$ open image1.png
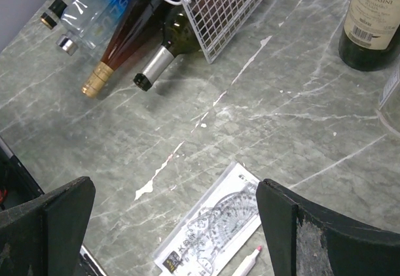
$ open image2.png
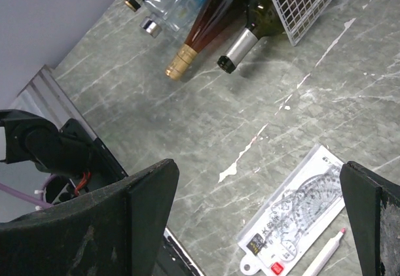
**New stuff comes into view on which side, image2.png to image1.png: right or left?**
Right

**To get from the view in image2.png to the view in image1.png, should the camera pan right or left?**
Right

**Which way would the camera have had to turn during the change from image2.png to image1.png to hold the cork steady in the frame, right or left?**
Left

